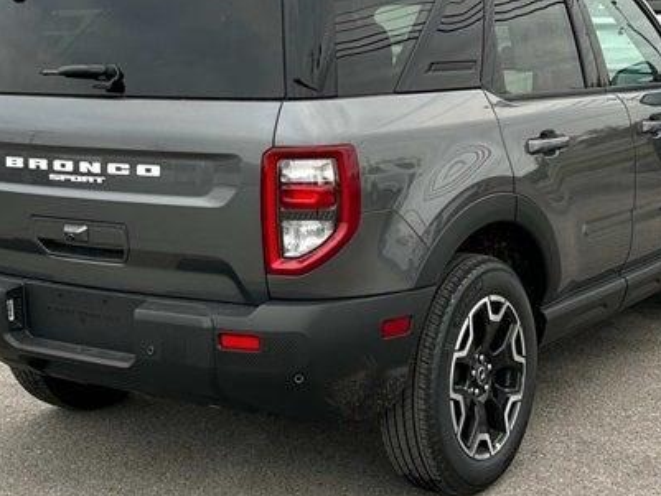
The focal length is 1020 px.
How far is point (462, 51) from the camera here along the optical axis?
138 inches

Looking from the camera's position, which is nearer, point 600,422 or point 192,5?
point 192,5

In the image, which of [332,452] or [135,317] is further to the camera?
[332,452]

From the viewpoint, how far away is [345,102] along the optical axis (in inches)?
119

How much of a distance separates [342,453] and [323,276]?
3.90ft

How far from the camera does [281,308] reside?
2972 mm

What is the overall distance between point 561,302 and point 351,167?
1.39 meters

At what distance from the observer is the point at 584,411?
4294 millimetres

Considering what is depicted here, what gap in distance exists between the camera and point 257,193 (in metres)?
2.93

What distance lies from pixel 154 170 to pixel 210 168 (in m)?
0.21

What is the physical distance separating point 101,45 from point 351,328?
1.26 m

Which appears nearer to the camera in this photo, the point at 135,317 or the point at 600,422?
the point at 135,317

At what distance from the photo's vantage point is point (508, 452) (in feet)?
12.0

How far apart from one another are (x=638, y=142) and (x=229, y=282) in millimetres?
2141

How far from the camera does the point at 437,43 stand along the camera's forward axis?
3.41m

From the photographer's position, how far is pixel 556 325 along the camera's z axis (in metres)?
3.94

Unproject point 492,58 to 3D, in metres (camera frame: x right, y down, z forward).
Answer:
(0.58, -0.68, 3.63)

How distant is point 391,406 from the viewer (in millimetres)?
3297

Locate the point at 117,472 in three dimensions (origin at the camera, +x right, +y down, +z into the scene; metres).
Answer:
(-0.79, 0.83, 3.81)

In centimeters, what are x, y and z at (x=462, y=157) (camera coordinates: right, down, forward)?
(43, -30, 333)

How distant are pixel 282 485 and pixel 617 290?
5.46 feet
